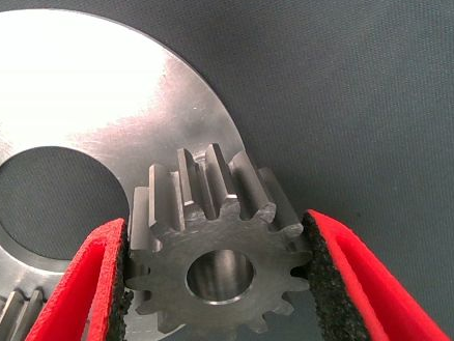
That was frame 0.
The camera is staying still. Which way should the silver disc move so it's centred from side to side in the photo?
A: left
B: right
B
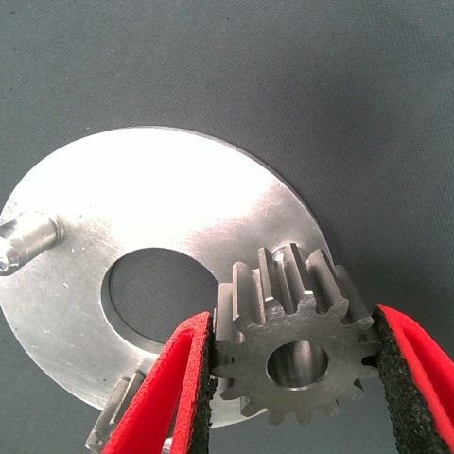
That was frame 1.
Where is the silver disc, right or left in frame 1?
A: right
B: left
B
